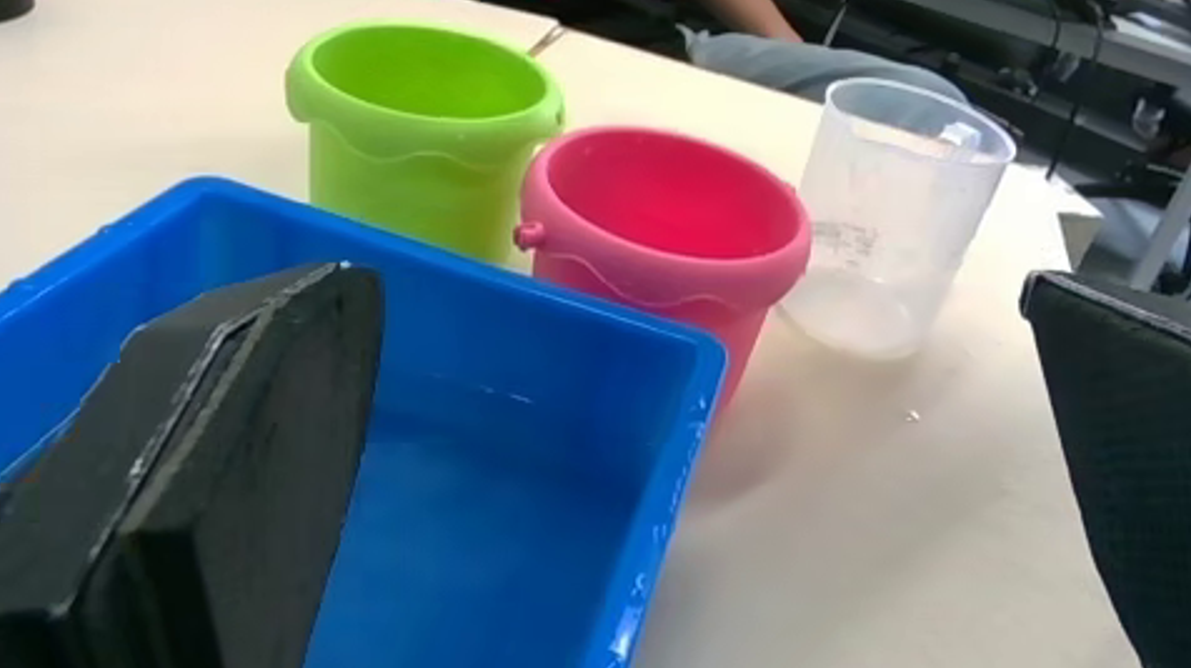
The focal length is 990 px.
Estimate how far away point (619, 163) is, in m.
0.396
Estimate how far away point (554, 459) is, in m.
0.334
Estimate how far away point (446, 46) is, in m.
0.444
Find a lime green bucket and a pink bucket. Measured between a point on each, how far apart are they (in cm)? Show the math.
Lime green bucket: at (426, 118), depth ≈ 37.0 cm
Pink bucket: at (661, 223), depth ≈ 41.1 cm
Difference in the image plane ≈ 9.6 cm
Depth difference = 41.1 − 37.0 = 4.1 cm
Straight-line distance = √(difference in the image plane² + depth difference²) = √(9.6² + 4.1²) = 10.4 cm
